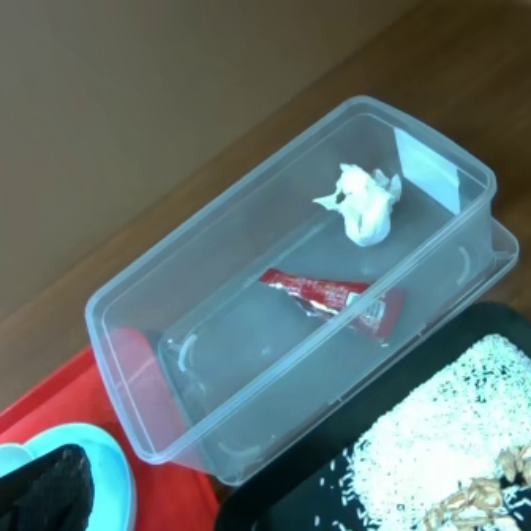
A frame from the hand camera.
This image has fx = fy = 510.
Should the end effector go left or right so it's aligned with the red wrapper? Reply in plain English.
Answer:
Looks like left.
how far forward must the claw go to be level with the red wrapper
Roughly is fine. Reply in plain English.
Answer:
340 millimeters along the approach axis.
